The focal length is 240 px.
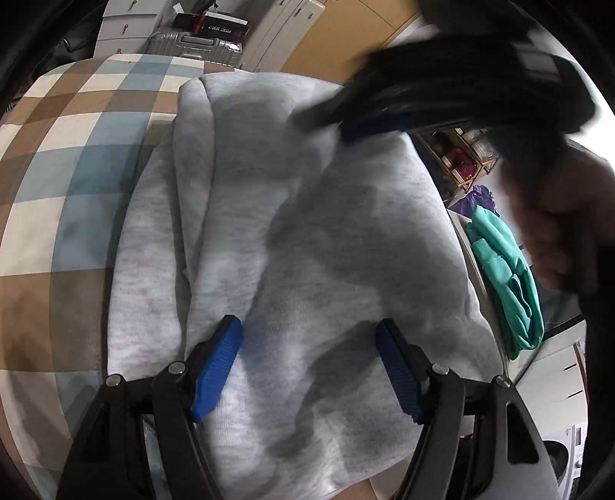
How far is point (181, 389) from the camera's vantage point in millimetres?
65

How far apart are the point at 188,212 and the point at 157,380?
3.62 inches

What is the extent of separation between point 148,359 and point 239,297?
0.058 m

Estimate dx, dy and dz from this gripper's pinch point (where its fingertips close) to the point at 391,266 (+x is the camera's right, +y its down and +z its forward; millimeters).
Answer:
(48, -33, 0)

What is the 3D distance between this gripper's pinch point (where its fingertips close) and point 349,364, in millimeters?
34

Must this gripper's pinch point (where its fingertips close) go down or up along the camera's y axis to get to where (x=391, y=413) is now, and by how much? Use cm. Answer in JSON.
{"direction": "down", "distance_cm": 4.0}

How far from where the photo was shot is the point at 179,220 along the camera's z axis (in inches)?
4.93

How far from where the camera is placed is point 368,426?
93 millimetres

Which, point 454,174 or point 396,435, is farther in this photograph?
point 454,174

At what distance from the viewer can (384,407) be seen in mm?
97

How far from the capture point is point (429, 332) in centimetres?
12.4

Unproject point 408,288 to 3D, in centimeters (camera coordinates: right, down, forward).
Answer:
(5.9, 1.5, 12.9)

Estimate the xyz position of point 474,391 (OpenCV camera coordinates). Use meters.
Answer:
(0.062, 0.047, 0.062)

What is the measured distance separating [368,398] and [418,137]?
1566 mm

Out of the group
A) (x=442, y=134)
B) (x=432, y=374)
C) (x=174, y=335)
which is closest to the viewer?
(x=432, y=374)

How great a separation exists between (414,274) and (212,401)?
0.122m

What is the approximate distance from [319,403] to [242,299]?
6.3cm

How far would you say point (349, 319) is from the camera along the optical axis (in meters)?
0.117

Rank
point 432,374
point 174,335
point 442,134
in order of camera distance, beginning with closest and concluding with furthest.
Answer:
1. point 432,374
2. point 174,335
3. point 442,134

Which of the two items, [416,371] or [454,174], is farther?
[454,174]

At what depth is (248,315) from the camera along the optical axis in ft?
0.370

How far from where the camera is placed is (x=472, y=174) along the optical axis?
1046 millimetres

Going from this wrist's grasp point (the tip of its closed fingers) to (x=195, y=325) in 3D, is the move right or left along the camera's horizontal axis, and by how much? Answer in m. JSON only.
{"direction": "left", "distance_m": 0.053}

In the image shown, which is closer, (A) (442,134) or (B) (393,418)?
(B) (393,418)

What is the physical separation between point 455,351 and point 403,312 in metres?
0.047

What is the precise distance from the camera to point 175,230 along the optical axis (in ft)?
0.401

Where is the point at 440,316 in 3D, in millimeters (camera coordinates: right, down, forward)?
(81, 33, 127)
